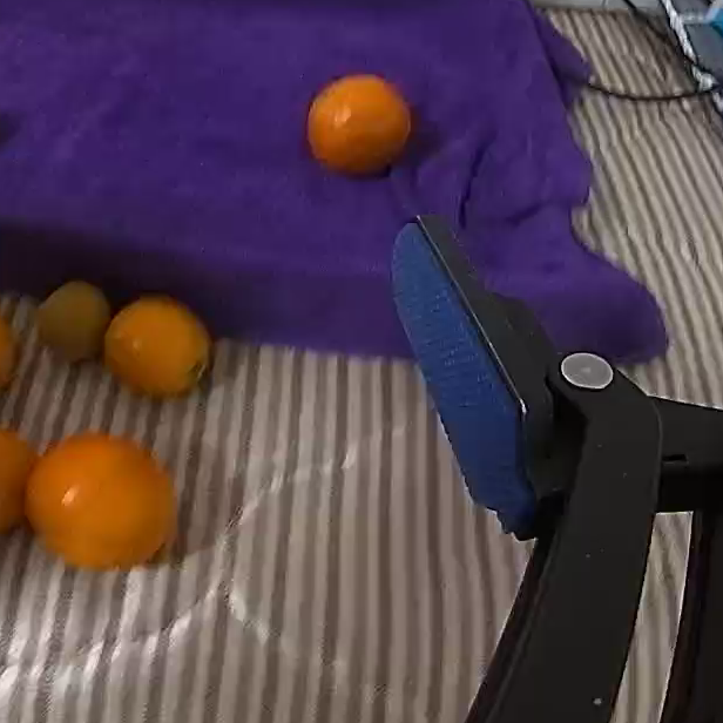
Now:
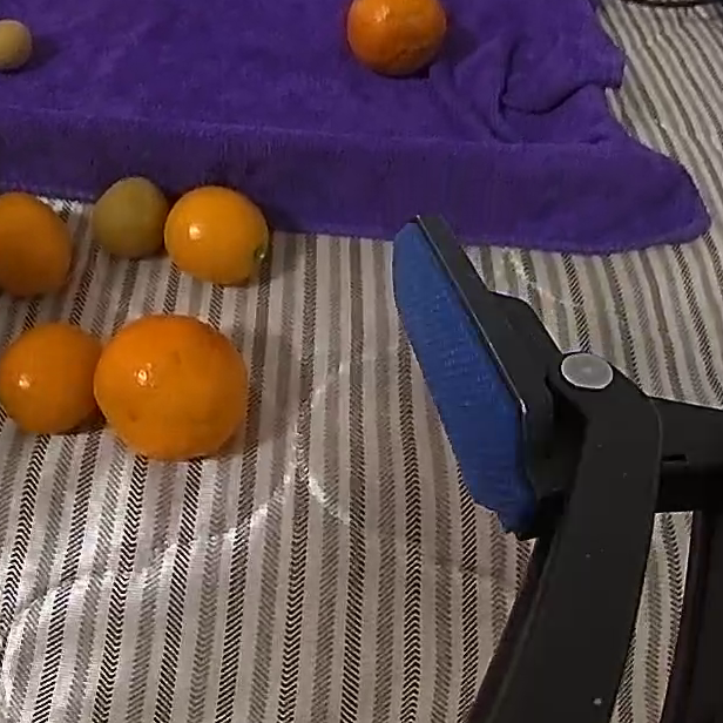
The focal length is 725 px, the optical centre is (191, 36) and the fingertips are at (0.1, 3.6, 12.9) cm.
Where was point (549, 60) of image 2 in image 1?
[517, 167]
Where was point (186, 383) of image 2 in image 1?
[115, 497]
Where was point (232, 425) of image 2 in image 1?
[160, 538]
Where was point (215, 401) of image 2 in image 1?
[143, 516]
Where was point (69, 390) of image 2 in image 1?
[4, 494]
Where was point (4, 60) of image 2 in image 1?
out of view
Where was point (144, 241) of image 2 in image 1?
[87, 344]
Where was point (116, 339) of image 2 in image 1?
[51, 452]
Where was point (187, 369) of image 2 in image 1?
[117, 485]
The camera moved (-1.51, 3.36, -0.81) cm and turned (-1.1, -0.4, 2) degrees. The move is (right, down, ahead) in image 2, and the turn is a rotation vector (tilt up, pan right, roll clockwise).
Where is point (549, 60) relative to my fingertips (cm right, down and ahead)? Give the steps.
In image 1: (517, 167)
Lens distortion: too large to triangulate
Estimated depth: about 27.5 cm
Right of the camera: about 14.9 cm
Down from the camera: about 1.0 cm
From the fingertips = (right, down, depth) - fingertips = (14.9, 1.0, 27.5) - (0.1, 3.6, 12.9) = (14.8, -2.6, 14.6) cm
Between the fingers? no
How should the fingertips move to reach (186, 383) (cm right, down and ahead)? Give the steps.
In image 1: (115, 497)
Lens distortion: too large to triangulate
Estimated depth: about 17.6 cm
Right of the camera: about -0.1 cm
Down from the camera: about 9.2 cm
From the fingertips = (right, down, depth) - fingertips = (-0.1, 9.2, 17.6) - (0.1, 3.6, 12.9) = (-0.2, 5.6, 4.7) cm
Between the fingers? no
